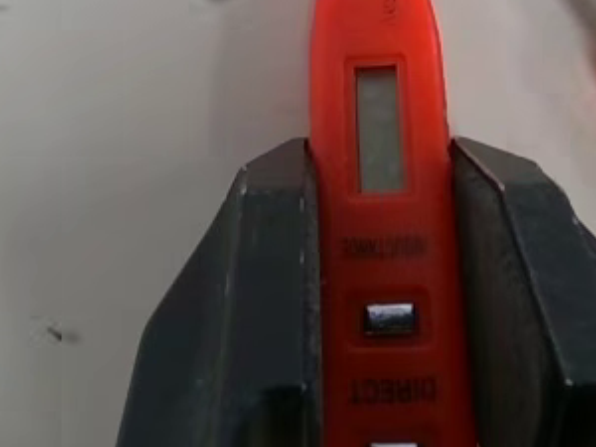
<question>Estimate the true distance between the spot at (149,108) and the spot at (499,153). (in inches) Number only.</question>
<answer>1.7</answer>
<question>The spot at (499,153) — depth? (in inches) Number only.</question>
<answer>3.6</answer>
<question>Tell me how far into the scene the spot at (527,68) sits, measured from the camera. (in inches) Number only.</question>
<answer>4.1</answer>
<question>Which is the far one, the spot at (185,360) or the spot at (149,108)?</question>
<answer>spot at (149,108)</answer>
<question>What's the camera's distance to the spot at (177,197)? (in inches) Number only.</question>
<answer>3.7</answer>
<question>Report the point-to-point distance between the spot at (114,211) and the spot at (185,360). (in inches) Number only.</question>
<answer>1.3</answer>
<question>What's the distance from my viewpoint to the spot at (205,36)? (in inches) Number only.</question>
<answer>4.0</answer>
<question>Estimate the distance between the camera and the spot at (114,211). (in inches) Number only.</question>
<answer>3.8</answer>
